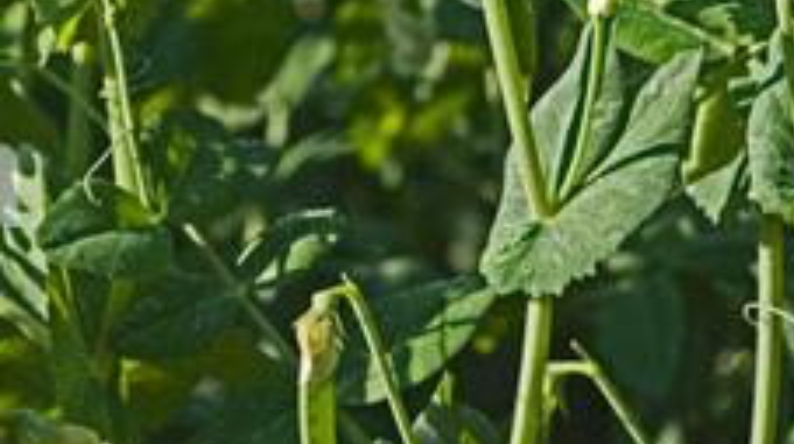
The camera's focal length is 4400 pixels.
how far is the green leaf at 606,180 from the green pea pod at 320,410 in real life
74 mm
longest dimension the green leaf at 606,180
61 mm
